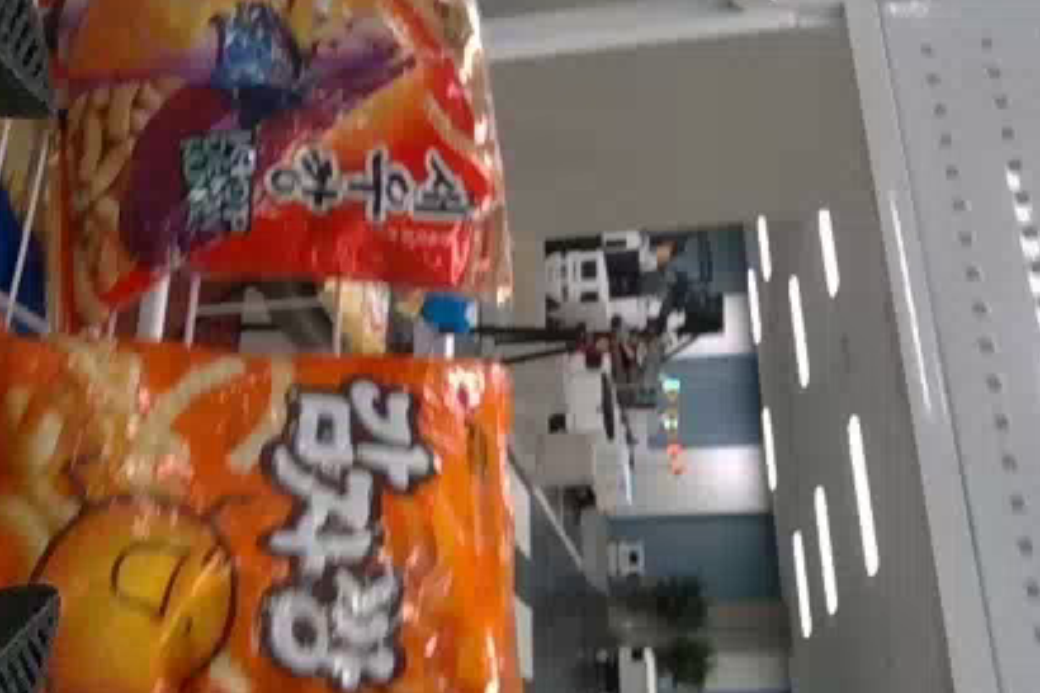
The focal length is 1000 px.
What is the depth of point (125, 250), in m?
0.40
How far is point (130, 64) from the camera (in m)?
0.41
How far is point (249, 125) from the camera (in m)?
0.40
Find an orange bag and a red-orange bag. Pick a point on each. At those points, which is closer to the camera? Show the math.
Orange bag: at (257, 544), depth ≈ 34.9 cm
Red-orange bag: at (282, 125), depth ≈ 40.8 cm
Depths: 34.9 < 40.8
Closer to the camera: orange bag
